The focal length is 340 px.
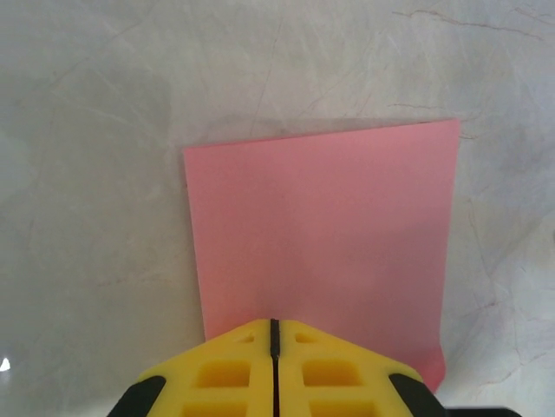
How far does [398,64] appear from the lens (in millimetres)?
100

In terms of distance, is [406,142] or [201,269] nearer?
[201,269]

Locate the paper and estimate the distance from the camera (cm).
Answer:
[321,226], 10.1 cm

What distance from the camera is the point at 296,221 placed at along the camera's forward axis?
9.7cm

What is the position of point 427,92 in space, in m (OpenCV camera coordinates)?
(0.050, -0.037, 0.108)

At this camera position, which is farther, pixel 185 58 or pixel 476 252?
pixel 476 252

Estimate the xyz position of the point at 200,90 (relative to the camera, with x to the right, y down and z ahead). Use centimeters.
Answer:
(-1.7, -2.7, 7.8)

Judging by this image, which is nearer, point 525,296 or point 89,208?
point 89,208

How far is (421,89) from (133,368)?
4.54 inches

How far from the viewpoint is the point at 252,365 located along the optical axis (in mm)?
66

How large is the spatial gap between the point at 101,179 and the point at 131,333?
0.04 metres

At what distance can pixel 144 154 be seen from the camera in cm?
7.6

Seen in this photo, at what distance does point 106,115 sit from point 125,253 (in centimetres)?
3.1

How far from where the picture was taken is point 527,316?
0.17 meters

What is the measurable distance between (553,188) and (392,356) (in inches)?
4.25

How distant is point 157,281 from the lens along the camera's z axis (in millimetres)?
84

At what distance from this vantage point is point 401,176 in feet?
0.36

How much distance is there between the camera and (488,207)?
0.14 meters
